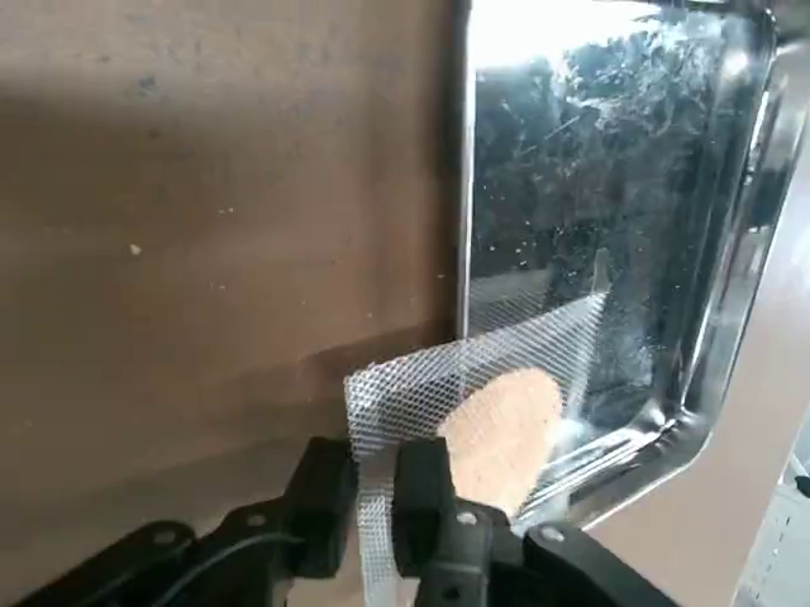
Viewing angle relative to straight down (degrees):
37°
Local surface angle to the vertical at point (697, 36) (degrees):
90°
